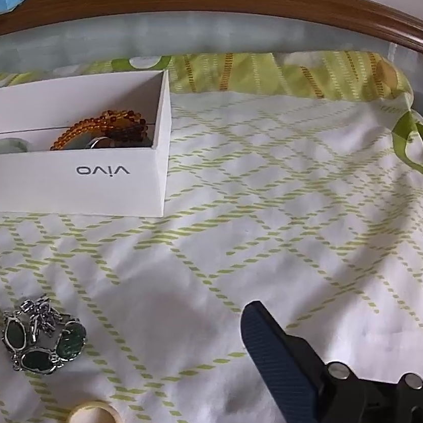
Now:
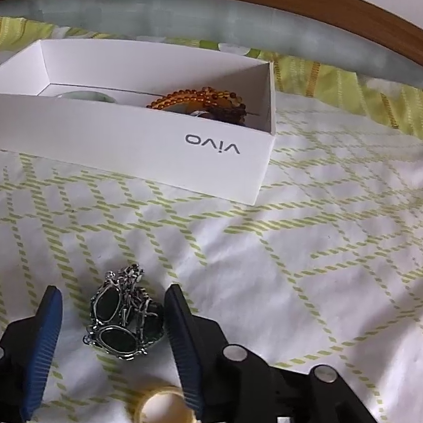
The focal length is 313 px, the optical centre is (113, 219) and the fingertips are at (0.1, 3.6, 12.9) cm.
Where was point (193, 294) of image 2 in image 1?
[106, 312]
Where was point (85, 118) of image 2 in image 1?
out of view
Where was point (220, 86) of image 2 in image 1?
[121, 107]
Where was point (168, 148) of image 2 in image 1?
[66, 183]
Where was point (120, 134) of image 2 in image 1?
[27, 178]
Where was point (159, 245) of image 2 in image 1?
[73, 274]
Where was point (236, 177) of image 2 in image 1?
[136, 194]
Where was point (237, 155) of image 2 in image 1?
[127, 176]
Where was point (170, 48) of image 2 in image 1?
[71, 81]
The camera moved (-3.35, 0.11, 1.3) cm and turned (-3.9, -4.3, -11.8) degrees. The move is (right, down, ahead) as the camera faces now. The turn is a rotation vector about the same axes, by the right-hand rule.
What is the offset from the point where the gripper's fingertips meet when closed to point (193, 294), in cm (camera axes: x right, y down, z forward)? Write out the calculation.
In image 1: (106, 312)
Lens distortion: small
Corrected for the turn = (106, 312) rotated by (3.9, 4.3, 11.8) degrees = (113, 288)
Shift in x = 113 - 193 = -80 px
Pixels from centre = 113 - 113 = 0 px
Depth = (focal length · move right - pixels from centre · move ahead) / shift = (313 · (-3.35) - 0 · 1.3) / (-80) = (-1048.55 - 0) / (-80) = -1048.55 / (-80) = 13.1 cm
Right of the camera ≈ 3.5 cm
Down from the camera ≈ 3.3 cm
Offset = (right, down, depth) - fingertips = (3.5, 3.3, 13.1) - (0.1, 3.6, 12.9) = (3.4, -0.3, 0.2) cm
Between the fingers? maybe
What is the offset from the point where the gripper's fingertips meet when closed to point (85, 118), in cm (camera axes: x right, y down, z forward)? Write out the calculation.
In image 1: out of view, so can't triangulate
Depth by eye ≈ 15.5 cm
Right of the camera ≈ -1.4 cm
Down from the camera ≈ -5.2 cm
Offset = (right, down, depth) - fingertips = (-1.4, -5.2, 15.5) - (0.1, 3.6, 12.9) = (-1.5, -8.8, 2.6) cm
Between the fingers? no
